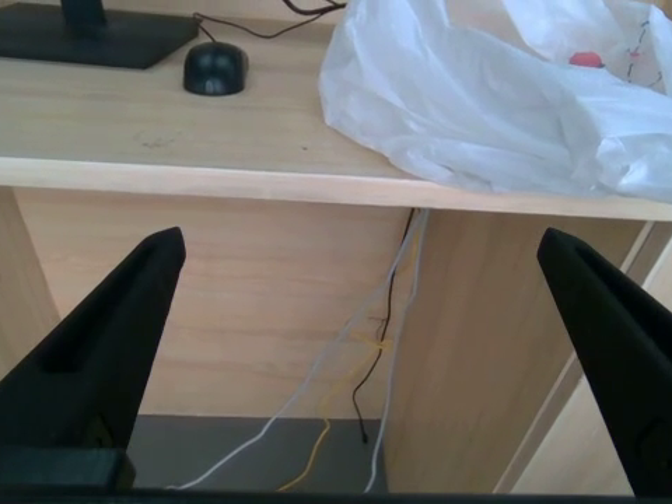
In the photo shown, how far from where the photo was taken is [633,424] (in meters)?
0.089

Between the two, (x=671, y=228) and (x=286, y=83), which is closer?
(x=671, y=228)

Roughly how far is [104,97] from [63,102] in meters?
0.028

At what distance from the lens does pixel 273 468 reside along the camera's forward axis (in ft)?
3.382

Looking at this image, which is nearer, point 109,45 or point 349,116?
point 349,116

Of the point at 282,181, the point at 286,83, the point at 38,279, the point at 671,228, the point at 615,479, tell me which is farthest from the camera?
the point at 38,279

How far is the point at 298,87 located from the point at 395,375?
73.9 centimetres

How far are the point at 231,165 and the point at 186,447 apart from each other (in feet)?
3.197

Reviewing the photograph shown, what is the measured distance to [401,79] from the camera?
268 millimetres

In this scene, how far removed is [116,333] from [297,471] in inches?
41.63

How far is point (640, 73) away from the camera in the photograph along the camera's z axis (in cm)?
36.0

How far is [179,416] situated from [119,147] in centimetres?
98.2

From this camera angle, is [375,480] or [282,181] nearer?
[282,181]

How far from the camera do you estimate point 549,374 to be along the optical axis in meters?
0.426

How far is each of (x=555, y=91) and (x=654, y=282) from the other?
20.0 cm

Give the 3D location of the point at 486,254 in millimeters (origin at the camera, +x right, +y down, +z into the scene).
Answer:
(186, 3, 573)

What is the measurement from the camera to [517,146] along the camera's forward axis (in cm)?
24.1

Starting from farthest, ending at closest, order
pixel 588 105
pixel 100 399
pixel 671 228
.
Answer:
pixel 671 228 > pixel 588 105 > pixel 100 399

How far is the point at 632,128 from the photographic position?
0.604 ft

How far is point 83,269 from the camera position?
2.803 ft

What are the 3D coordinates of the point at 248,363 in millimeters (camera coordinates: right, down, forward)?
(-197, 248, 1014)

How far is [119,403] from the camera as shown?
8.8 cm

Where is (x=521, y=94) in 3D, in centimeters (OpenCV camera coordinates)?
(8.7, -7.5, 21.9)
